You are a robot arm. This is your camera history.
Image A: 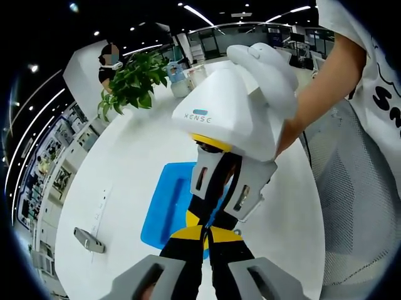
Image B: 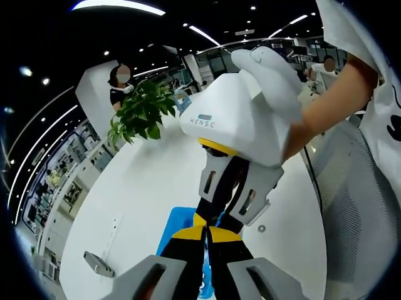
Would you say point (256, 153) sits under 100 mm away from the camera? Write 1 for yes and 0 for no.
1

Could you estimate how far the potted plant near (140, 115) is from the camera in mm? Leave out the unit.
462

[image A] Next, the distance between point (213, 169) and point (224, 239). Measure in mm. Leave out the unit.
74

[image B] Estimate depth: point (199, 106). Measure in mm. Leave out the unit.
76

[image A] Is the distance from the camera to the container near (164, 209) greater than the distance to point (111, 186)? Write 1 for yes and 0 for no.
0

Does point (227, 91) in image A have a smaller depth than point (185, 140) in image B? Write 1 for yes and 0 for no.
1

